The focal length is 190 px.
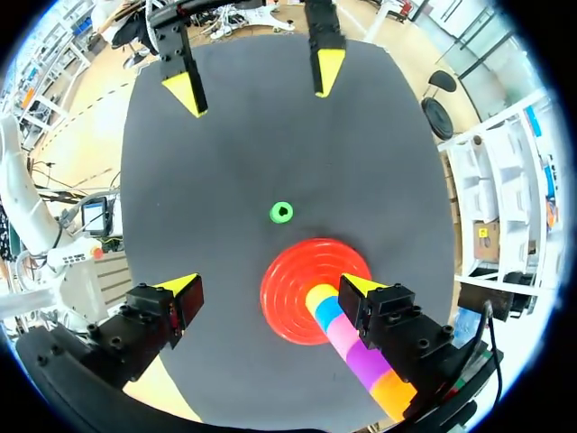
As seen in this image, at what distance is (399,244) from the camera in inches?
11.05

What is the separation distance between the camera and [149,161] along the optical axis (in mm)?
273

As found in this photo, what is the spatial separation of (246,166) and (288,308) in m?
0.217

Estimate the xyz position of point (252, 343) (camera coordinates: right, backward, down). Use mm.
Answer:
(-40, -255, 217)

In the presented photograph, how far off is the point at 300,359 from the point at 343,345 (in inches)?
7.75

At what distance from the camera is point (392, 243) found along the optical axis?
280 millimetres

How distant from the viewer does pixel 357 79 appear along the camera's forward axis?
1.019ft

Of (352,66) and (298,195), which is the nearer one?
(298,195)

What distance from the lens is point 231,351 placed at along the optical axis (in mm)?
251

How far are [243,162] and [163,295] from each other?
0.241 meters

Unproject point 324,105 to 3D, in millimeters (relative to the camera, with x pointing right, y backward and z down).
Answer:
(84, -297, -189)

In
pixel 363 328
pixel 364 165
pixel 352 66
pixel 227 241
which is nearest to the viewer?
pixel 363 328

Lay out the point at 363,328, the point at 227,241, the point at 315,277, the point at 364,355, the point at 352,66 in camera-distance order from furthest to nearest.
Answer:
1. the point at 352,66
2. the point at 227,241
3. the point at 315,277
4. the point at 364,355
5. the point at 363,328

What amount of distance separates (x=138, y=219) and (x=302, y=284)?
28.7 centimetres

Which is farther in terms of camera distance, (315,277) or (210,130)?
(210,130)

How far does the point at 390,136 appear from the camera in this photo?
299 mm

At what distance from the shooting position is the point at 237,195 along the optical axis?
27.6 centimetres

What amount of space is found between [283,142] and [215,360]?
39.5 cm

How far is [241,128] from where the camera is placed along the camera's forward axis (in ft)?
0.936

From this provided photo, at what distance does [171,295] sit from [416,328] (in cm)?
9.9

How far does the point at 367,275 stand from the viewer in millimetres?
252

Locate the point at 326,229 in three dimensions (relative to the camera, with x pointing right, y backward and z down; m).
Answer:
(0.074, -0.277, 0.028)
